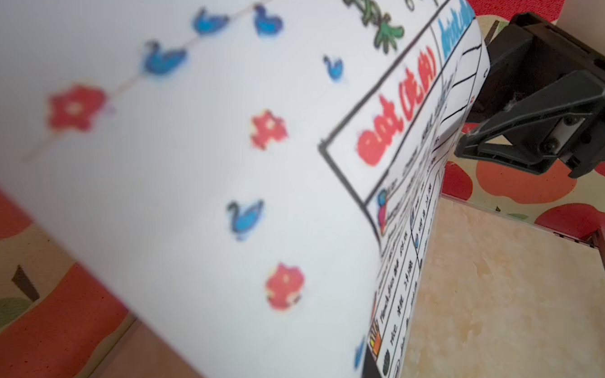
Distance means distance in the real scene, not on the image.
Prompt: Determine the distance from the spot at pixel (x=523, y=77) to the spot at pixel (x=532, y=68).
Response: Around 0.9cm.

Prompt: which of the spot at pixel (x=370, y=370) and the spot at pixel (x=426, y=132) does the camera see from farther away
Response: The spot at pixel (x=426, y=132).

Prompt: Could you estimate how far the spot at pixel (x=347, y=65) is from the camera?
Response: Around 6.5cm.

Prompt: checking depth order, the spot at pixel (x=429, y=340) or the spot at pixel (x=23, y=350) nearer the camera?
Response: The spot at pixel (x=23, y=350).

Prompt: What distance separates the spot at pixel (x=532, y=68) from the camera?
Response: Around 18.4cm.

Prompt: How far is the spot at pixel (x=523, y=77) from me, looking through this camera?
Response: Around 19.3cm.

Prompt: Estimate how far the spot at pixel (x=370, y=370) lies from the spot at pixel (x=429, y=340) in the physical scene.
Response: Around 43.7cm.

